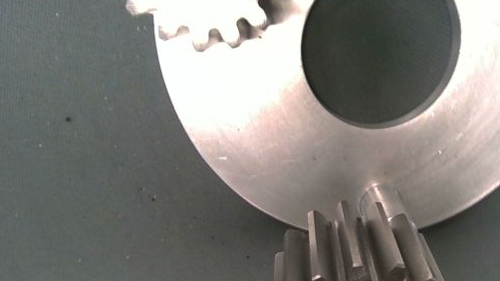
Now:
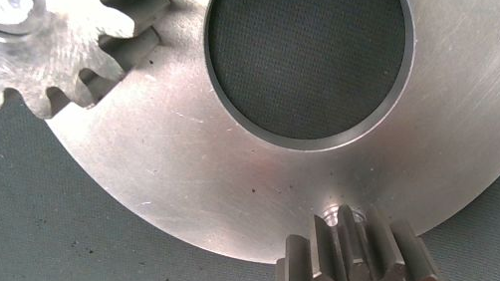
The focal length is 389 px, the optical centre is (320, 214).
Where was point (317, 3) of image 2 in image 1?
[388, 9]
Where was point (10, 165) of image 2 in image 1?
[110, 108]
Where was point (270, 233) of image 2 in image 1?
[319, 200]
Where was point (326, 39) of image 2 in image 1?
[390, 38]
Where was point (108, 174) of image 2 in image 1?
[195, 123]
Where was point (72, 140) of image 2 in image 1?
[175, 89]
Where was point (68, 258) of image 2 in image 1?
[130, 204]
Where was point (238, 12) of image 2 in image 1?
[328, 6]
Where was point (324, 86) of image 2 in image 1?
[382, 75]
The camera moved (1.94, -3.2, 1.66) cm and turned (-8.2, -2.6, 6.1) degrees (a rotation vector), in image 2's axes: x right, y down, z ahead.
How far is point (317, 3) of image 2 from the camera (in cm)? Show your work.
Same point in image 1: (388, 9)
Lens distortion: small
Corrected for the turn = (388, 9) rotated by (8.2, 2.6, -6.1) degrees = (386, -79)
Disparity in y = -79 - 3 = -82 px
Pixels from centre = -79 - 214 = -293 px
Depth = (focal length * move down - pixels from centre * move ahead) / disparity = (389 * (-3.2) - (-293) * 1.66) / (-82) = (-1244.8 - (-486.38)) / (-82) = -758.42 / (-82) = 9.2 cm
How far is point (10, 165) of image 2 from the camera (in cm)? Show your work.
Same point in image 1: (110, 108)
Lens distortion: small
Corrected for the turn = (110, 108) rotated by (8.2, 2.6, -6.1) degrees = (110, 72)
Disparity in x = 110 - 10 = 100 px
Pixels from centre = 110 - 320 = -210 px
Depth = (focal length * move right - pixels from centre * move ahead) / disparity = (389 * 1.94 - (-210) * 1.66) / 100 = (754.66 - (-348.6)) / 100 = 1103.26 / 100 = 11.0 cm
